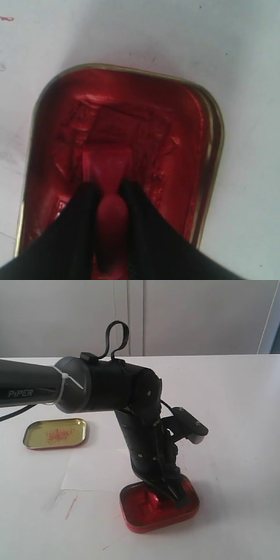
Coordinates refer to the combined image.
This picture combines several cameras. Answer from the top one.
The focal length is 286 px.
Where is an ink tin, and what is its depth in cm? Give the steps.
Location: (215, 134)
Endpoints: (29, 155), (214, 181)
Size in pixels = √((214 - 29)² + (181 - 155)²) = 187 px
True size ≈ 8.9 cm
Depth = focal length × true size / size in pixels = 286 × 8.9 / 187 = 13.6 cm
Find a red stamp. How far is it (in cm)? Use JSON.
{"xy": [105, 165], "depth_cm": 10.7}
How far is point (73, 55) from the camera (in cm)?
12.5
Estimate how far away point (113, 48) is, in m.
0.13
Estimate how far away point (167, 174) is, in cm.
13.0
